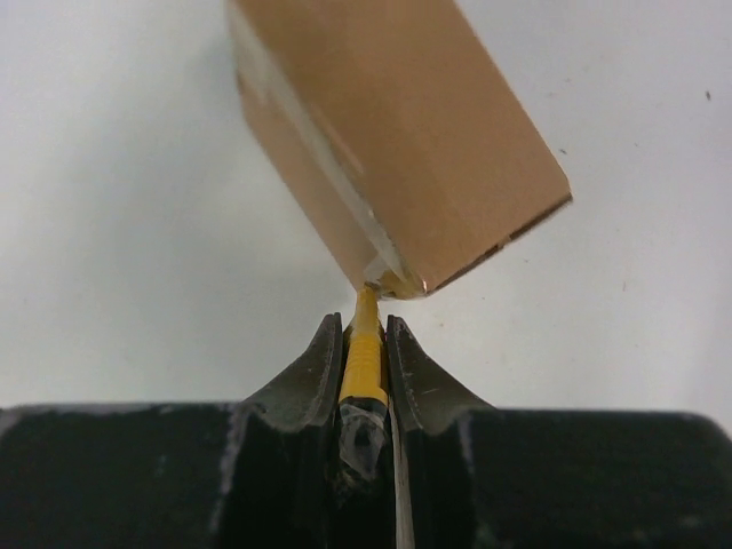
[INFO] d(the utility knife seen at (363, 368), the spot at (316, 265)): 5.3 inches
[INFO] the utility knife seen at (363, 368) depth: 3.9 inches
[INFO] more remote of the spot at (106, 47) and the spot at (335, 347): the spot at (106, 47)
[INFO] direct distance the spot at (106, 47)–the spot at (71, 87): 1.0 inches
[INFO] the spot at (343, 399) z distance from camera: 3.4 inches
